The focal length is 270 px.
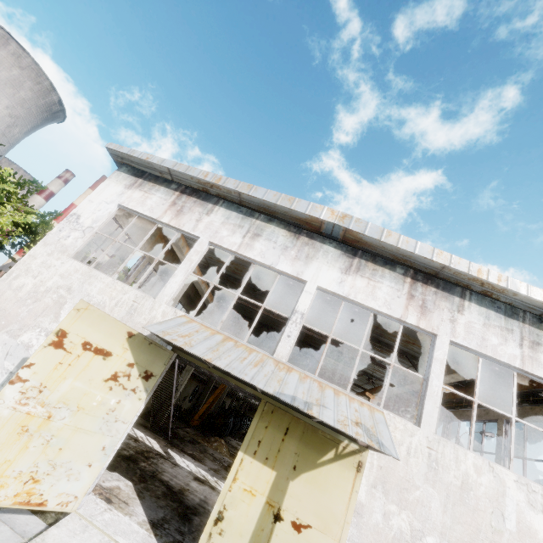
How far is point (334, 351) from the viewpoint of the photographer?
67.3 ft

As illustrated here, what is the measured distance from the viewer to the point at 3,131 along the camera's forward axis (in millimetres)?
59688

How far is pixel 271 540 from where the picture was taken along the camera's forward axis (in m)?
5.83

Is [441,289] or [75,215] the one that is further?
[75,215]

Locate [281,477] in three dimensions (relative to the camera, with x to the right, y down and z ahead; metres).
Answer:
(0.23, 4.82, 6.36)

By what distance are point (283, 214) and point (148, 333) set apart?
598 cm

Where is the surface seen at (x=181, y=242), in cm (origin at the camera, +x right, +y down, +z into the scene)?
(-392, -128, 1189)

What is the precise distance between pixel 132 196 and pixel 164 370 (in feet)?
22.6

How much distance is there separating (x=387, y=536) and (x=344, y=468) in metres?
1.43

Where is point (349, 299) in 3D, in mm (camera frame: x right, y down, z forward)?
(2473, 869, 8555)

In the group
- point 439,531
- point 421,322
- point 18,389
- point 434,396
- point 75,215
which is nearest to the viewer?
point 18,389

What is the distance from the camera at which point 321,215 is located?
9.31 metres

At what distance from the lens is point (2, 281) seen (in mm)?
8852

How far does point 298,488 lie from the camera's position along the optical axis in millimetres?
6262

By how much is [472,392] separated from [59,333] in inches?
676

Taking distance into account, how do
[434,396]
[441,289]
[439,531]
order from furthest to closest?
1. [441,289]
2. [434,396]
3. [439,531]

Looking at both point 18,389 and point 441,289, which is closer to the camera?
point 18,389

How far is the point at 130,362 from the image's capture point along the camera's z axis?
6.83 m

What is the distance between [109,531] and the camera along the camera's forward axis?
6082 millimetres

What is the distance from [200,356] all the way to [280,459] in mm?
3193

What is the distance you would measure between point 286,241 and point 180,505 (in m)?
9.51

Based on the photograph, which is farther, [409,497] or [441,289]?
[441,289]

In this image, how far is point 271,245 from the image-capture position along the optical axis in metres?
9.48
